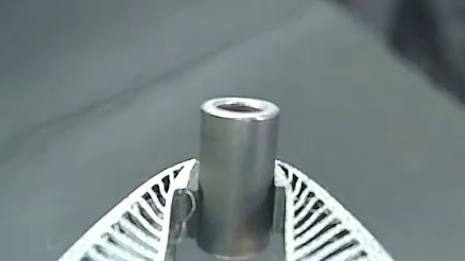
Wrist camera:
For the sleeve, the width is 1.9 cm.
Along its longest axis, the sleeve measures 4.1 cm.
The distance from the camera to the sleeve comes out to 11.7 cm.
